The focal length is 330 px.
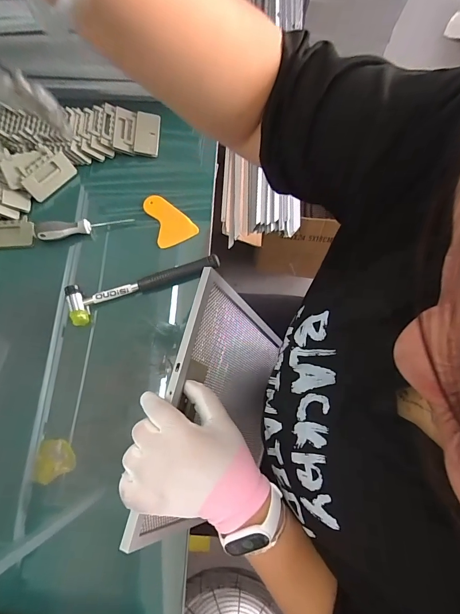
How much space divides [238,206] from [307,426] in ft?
1.765

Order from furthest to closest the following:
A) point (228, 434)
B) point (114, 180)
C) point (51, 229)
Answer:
point (114, 180) → point (51, 229) → point (228, 434)

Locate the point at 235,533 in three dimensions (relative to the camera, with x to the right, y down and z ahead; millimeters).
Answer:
(5, 206, 283)

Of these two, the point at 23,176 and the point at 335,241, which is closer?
the point at 335,241

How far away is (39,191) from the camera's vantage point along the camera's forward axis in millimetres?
563

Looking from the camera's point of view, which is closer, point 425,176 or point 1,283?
point 425,176

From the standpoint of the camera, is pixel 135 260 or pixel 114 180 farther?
pixel 135 260

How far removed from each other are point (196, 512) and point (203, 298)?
209 millimetres

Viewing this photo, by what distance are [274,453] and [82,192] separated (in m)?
0.781

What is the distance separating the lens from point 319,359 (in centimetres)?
30.4

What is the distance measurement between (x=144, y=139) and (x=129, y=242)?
1.379ft

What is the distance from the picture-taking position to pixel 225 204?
0.732 meters

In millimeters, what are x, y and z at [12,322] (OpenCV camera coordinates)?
(-446, 34, 668)

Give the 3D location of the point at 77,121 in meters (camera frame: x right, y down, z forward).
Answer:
(-0.260, -0.312, 0.577)

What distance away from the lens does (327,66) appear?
0.263 m

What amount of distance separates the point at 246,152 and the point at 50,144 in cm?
40.8

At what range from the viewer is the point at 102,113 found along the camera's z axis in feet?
1.947

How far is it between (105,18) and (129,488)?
0.326m

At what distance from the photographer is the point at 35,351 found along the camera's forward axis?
696 millimetres

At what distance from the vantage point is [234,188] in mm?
688

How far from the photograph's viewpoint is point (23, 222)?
0.556 metres

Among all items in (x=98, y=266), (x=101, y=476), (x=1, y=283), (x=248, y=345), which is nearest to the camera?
(x=248, y=345)

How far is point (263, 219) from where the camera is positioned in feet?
2.451
